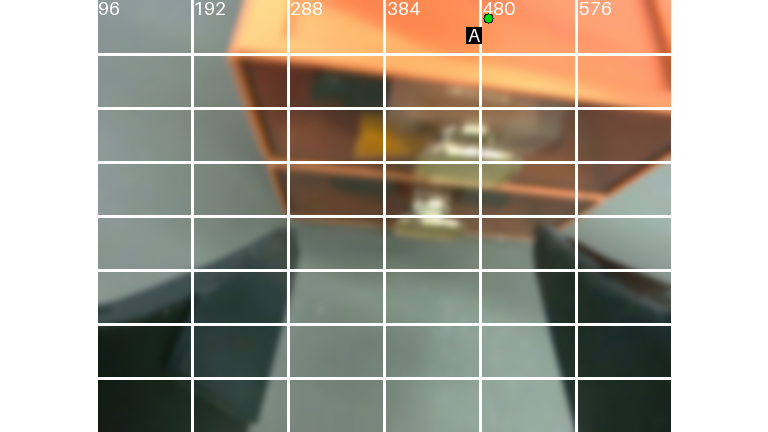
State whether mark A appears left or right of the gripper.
right
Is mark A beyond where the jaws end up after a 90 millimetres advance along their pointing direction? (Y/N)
N
